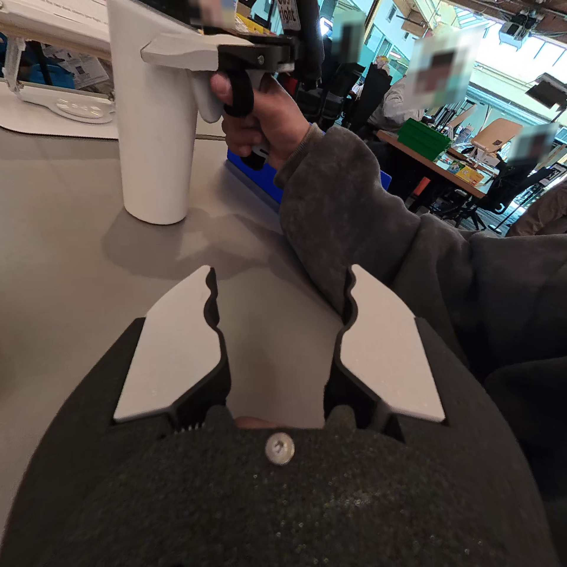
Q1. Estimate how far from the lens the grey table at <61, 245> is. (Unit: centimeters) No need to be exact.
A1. It's 23 centimeters away.

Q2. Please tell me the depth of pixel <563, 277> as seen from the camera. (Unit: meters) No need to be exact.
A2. 0.24 meters, roughly.

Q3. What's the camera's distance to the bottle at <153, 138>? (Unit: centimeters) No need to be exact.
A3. I'd estimate 23 centimeters.

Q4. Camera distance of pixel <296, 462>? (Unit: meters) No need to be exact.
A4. 0.05 meters from the camera.

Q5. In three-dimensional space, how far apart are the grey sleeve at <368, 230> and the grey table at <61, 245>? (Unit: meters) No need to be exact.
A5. About 0.34 meters apart.

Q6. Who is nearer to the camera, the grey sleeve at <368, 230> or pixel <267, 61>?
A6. Pixel <267, 61>.

